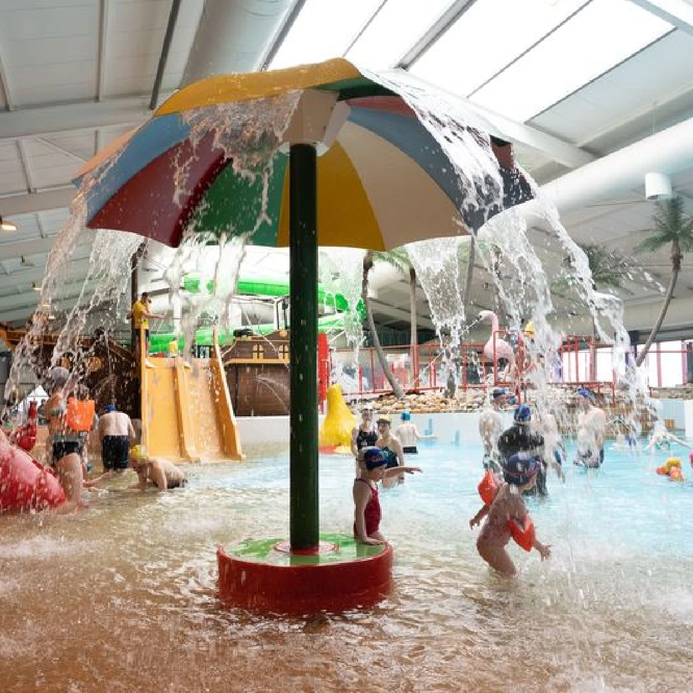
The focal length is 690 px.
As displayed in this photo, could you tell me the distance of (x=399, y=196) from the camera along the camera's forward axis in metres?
4.83

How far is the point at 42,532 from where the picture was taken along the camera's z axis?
5.45 meters

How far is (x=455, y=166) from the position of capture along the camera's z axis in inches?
146

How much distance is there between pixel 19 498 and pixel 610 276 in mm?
21422

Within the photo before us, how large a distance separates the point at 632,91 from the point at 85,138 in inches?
392

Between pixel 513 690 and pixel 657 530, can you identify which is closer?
pixel 513 690

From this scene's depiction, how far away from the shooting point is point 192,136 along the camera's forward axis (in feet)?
12.3

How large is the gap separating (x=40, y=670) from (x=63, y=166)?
1141 centimetres

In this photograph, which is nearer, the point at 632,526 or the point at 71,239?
the point at 71,239

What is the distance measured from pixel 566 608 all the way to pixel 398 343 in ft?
126

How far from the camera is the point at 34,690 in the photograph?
94.9 inches

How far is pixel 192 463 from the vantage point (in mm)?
10812

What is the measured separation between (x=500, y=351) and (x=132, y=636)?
49.1 ft

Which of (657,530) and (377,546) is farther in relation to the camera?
(657,530)

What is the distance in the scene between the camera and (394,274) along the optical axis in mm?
27156

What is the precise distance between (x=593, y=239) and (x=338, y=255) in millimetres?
14517

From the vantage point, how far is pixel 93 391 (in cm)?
1437

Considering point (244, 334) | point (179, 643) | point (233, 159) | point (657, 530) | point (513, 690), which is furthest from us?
point (244, 334)

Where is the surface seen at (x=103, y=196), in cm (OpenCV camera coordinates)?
(-144, -89, 410)

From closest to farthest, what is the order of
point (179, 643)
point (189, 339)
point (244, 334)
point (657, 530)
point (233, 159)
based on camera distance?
point (179, 643) < point (233, 159) < point (657, 530) < point (189, 339) < point (244, 334)

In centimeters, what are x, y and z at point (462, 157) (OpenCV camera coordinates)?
(59, -97, 354)

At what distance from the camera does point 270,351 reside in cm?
1606

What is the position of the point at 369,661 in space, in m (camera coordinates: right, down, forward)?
(0.09, 1.22, 2.69)
